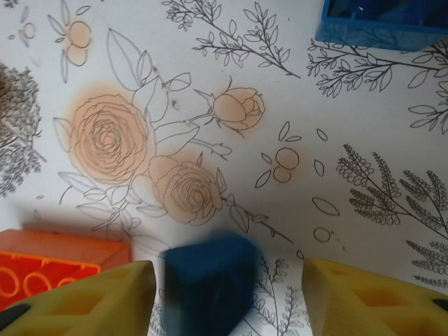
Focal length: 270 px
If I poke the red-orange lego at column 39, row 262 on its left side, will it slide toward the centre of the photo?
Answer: Yes.
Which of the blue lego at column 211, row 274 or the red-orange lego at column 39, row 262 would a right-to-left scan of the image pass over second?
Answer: The red-orange lego.
